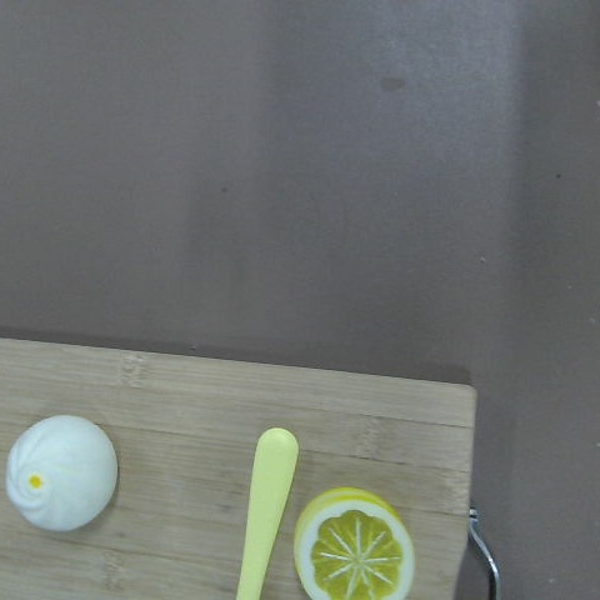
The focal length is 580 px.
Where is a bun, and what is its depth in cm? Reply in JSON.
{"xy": [63, 474], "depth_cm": 29.4}
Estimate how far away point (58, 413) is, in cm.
33.3
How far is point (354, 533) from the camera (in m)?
0.286
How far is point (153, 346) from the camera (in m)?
0.344
